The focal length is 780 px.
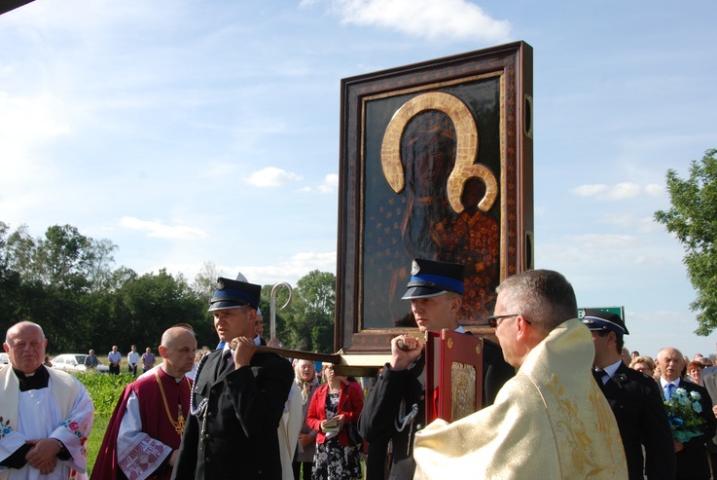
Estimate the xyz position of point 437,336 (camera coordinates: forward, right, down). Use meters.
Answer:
(3.19, 0.32, 0.39)

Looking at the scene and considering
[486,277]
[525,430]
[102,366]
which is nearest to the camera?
[525,430]

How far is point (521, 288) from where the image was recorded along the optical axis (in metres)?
2.87

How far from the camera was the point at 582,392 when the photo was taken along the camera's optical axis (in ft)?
8.67

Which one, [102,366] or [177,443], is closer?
[177,443]

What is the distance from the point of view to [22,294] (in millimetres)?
62757

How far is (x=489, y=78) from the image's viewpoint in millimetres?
4971

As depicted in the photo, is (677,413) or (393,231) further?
(677,413)

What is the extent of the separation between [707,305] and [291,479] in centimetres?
3940

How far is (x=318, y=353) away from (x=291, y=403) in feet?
3.38

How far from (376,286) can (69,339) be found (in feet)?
210

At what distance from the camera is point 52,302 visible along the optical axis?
6416 cm

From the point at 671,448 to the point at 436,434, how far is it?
2.75 metres

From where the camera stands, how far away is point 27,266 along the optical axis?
237 feet

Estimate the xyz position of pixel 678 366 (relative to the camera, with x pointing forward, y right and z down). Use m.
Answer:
(8.28, 3.40, 1.34)

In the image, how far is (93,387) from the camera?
24518mm

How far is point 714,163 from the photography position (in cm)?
4314

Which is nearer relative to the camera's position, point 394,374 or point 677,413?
point 394,374

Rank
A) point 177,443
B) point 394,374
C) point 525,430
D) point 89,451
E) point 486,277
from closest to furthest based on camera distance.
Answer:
1. point 525,430
2. point 394,374
3. point 486,277
4. point 177,443
5. point 89,451

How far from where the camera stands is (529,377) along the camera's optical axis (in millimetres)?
2568

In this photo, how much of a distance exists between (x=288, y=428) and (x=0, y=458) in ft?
8.09

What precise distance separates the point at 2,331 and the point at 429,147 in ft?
202

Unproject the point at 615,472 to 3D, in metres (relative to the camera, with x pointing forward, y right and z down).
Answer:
(2.64, 0.87, 0.79)
